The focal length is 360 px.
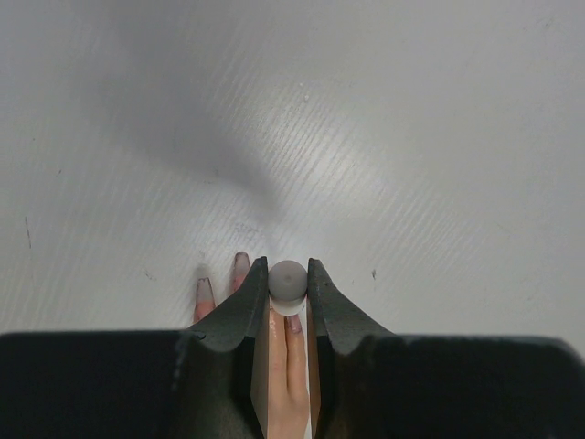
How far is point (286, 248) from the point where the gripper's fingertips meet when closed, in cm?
5.0

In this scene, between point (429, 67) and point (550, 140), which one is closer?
point (429, 67)

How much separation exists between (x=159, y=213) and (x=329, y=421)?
137 mm

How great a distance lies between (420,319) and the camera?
24.7 cm

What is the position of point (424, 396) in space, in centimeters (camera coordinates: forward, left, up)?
(3.1, -1.1, -1.5)

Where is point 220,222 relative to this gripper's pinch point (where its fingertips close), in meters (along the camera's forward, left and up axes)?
(0.035, 0.036, 0.018)

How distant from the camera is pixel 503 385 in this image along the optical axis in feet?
0.103

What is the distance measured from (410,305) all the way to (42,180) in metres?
0.219

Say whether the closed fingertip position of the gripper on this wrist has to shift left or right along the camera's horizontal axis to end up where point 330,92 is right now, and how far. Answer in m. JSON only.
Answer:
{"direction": "right", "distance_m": 0.018}

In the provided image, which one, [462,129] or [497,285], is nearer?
[462,129]

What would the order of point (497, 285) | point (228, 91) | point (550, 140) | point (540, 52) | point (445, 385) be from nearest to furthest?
point (445, 385) → point (228, 91) → point (540, 52) → point (550, 140) → point (497, 285)

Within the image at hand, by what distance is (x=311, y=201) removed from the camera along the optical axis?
0.189 metres

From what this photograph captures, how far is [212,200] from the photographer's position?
178mm

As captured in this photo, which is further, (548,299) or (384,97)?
(548,299)

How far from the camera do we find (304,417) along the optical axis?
23.9 cm

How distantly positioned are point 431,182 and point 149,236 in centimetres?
15.3

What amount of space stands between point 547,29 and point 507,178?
0.077m

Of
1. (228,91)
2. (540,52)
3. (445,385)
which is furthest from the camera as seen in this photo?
(540,52)

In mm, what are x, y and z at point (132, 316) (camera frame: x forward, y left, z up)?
(199, 90, -51)

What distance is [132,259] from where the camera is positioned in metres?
0.184

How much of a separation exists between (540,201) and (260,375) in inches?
8.61

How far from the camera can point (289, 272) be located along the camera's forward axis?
0.136 metres

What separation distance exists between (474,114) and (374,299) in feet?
0.400

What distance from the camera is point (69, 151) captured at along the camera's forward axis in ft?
0.507

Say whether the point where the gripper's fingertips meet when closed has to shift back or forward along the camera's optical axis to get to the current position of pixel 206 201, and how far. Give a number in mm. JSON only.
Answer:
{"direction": "forward", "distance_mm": 28}

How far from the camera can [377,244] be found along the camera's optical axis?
0.691 ft

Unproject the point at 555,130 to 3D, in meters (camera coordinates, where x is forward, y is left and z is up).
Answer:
(0.199, -0.147, 0.053)
